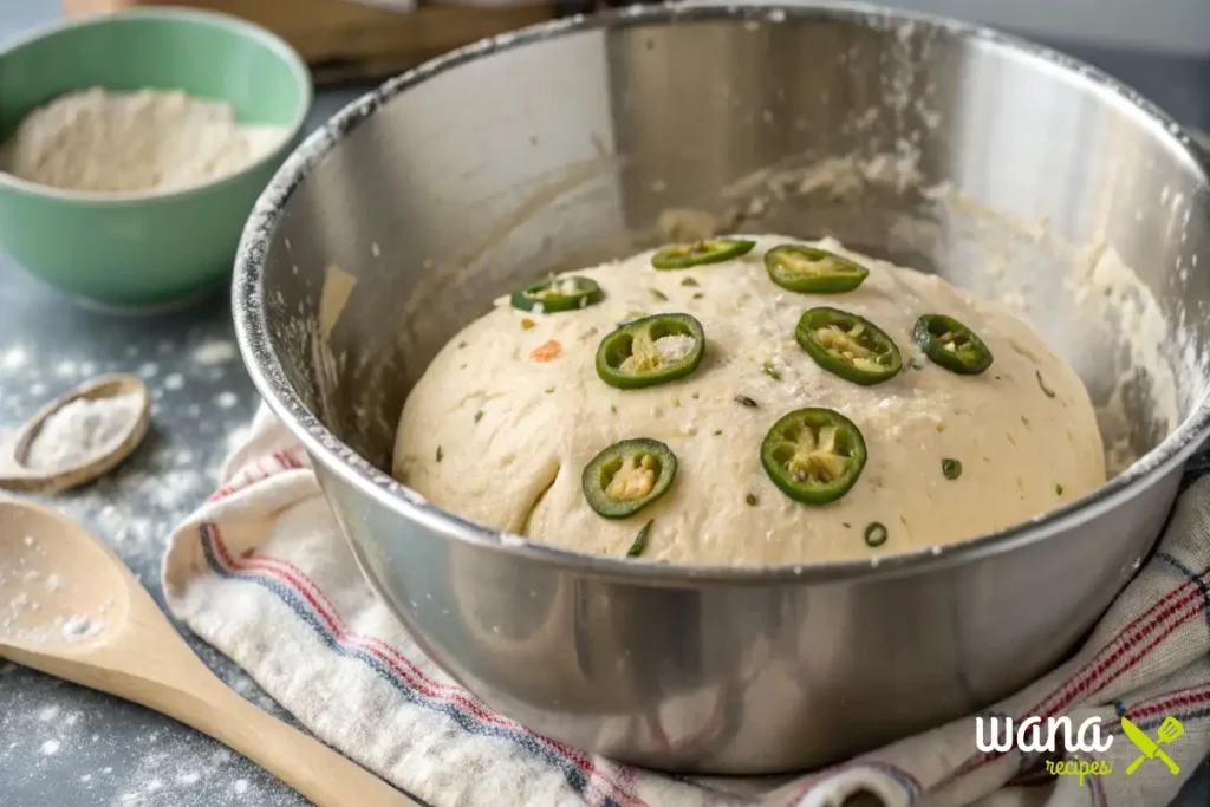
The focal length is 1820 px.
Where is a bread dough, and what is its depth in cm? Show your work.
Position in the image: (722, 483)
Edges: (403, 415), (1095, 424)
Size in the image = sqrt((1095 - 403)^2 + (424 - 415)^2) = 692 px
True size: about 17.6 cm
Depth = focal length * true size / size in the image = 1820 * 17.6 / 692 = 46.3 cm
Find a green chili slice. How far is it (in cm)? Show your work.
Position in the image: (651, 351)
Edges: (597, 368), (704, 334)
Size in the image = sqrt((704 - 597)^2 + (368 - 334)^2) = 112 px
True size: about 2.9 cm
Depth = focal length * true size / size in the image = 1820 * 2.9 / 112 = 47.1 cm
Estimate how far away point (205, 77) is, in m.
0.643
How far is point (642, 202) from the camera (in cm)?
58.6
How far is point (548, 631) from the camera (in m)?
0.409
